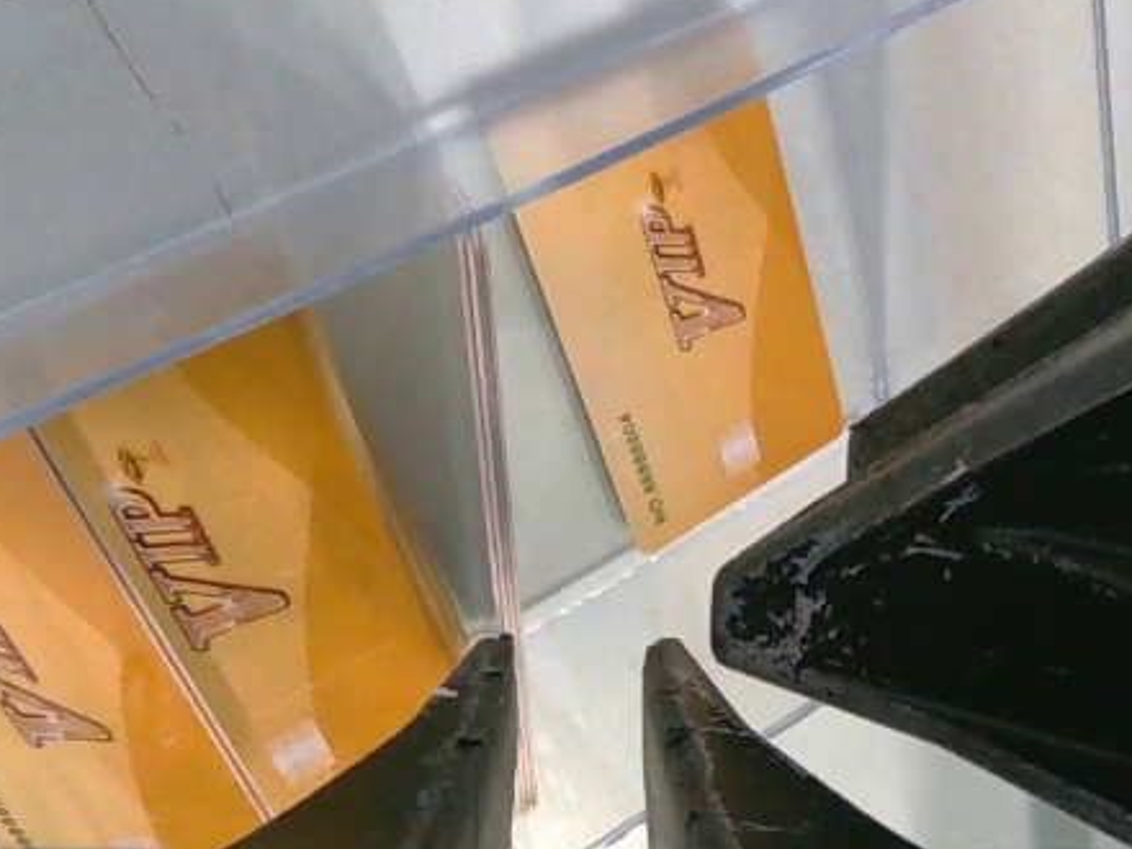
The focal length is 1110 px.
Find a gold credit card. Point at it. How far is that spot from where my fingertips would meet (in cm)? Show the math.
Where the fingertips would meet: pixel (577, 666), depth ≈ 14.9 cm
Gold credit card: pixel (667, 263), depth ≈ 20.2 cm
Forward = object depth − fingertip depth = 20.2 − 14.9 = 5.3 cm
Right of the fingertips ≈ 1.6 cm
Down from the fingertips ≈ -6.6 cm
Total distance = √(forward² + right² + down²) = √(5.3² + 1.6² + (-6.6)²) = 8.6 cm
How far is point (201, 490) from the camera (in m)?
0.158
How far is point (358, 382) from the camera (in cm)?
18.6
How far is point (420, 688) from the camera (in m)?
0.186
